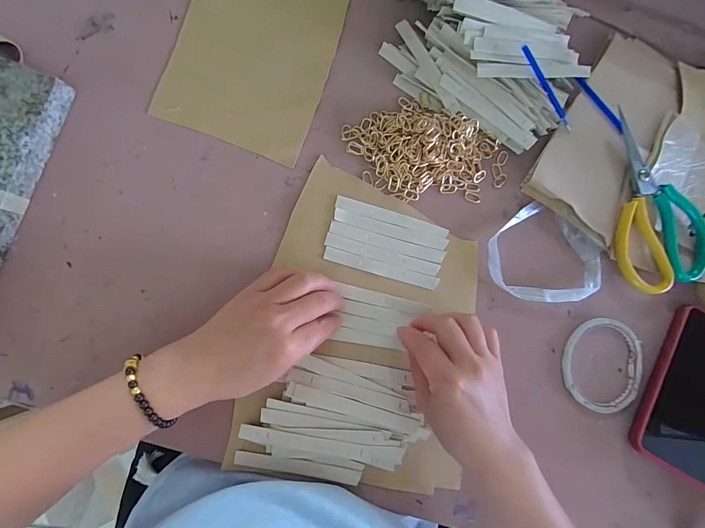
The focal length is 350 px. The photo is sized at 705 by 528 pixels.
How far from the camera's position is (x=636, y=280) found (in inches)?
14.08

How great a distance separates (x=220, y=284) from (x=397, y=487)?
0.828ft

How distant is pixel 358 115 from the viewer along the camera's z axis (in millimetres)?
356

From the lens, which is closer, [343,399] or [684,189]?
[343,399]

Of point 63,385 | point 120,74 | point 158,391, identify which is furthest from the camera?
point 120,74

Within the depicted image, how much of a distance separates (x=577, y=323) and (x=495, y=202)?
152 mm

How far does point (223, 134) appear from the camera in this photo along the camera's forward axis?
333 mm

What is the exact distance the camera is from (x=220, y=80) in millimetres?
339

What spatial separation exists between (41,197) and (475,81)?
0.42 metres

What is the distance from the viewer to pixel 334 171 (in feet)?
1.14

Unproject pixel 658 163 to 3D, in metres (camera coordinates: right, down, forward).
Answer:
(0.322, -0.106, 0.364)

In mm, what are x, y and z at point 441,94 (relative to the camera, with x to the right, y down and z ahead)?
(91, -174, 354)

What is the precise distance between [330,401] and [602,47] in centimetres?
47.9

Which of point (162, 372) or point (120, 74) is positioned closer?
point (162, 372)

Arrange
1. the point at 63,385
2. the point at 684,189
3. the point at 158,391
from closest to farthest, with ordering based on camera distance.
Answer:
1. the point at 158,391
2. the point at 63,385
3. the point at 684,189

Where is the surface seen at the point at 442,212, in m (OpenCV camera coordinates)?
(0.092, -0.053, 0.356)

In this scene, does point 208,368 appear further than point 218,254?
No

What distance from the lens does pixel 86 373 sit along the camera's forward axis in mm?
302

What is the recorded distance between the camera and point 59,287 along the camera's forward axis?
30.7 cm

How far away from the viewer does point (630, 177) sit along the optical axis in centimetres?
36.1

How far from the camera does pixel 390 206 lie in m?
0.35

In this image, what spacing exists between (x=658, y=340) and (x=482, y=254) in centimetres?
21.8

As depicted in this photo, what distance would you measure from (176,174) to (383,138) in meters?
0.20
